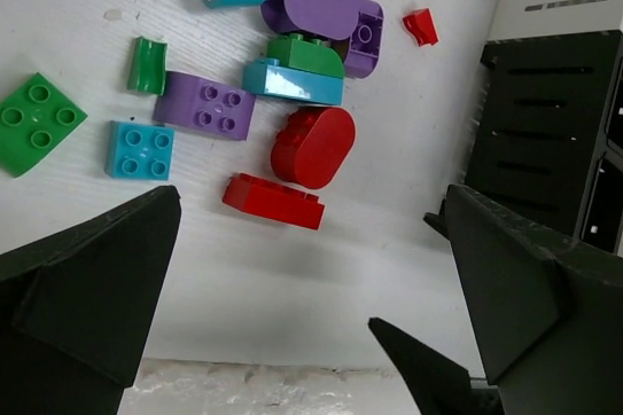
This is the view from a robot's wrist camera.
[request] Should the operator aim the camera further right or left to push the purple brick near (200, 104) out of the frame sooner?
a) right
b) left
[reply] a) right
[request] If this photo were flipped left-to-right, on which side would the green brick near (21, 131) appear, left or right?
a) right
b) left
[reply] a) right
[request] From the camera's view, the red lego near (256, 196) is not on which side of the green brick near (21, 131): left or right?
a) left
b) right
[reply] a) left
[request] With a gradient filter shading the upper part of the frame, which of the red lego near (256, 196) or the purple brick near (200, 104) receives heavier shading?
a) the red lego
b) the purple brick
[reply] b) the purple brick
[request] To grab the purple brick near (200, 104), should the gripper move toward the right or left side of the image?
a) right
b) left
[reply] b) left
